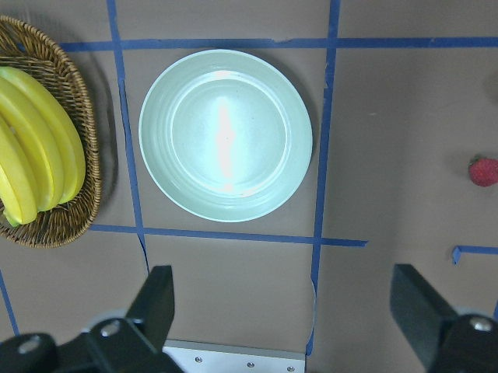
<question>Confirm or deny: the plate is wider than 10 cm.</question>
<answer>yes</answer>
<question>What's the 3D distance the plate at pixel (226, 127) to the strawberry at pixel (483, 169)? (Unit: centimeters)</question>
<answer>approximately 28 cm</answer>
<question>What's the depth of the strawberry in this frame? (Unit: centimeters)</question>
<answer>approximately 38 cm</answer>
